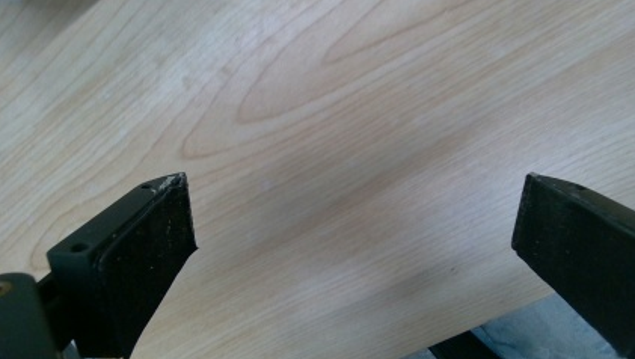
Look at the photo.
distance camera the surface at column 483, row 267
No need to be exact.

132mm

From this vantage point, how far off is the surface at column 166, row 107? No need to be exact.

128mm

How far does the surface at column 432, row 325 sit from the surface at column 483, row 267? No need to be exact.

34mm

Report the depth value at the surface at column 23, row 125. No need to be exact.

136mm

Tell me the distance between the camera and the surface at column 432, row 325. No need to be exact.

141mm

